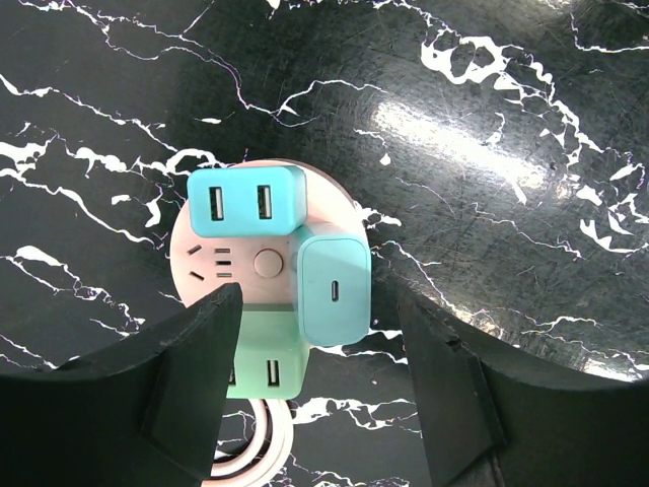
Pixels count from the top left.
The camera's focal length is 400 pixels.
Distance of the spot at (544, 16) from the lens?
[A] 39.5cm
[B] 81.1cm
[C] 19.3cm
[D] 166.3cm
[C] 19.3cm
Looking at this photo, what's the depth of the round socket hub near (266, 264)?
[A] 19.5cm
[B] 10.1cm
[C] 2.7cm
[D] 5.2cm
[A] 19.5cm
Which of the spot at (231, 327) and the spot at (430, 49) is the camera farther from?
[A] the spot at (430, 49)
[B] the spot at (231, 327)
[A] the spot at (430, 49)
